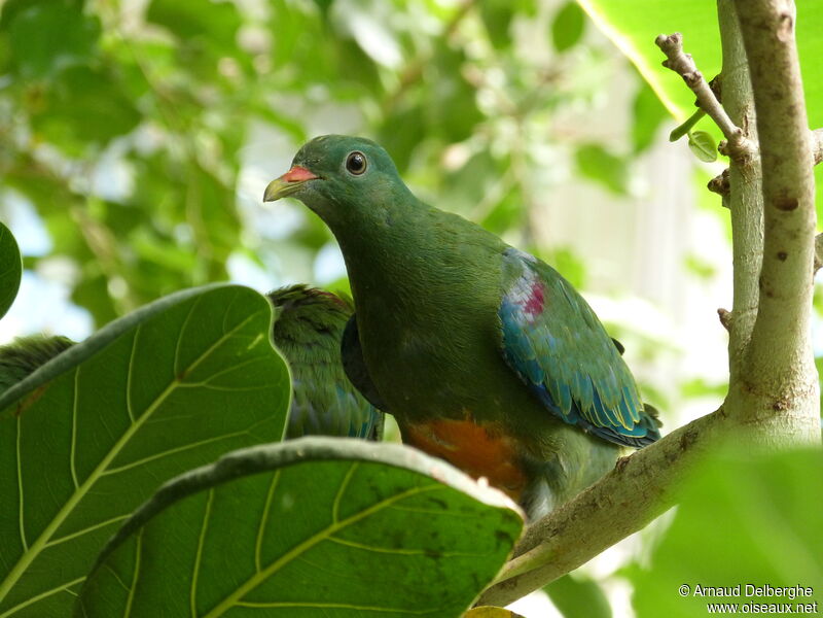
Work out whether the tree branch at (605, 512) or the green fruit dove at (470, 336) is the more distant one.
green fruit dove

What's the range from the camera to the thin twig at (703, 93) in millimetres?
487

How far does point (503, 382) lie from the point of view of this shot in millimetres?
683

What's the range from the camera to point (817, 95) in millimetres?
572

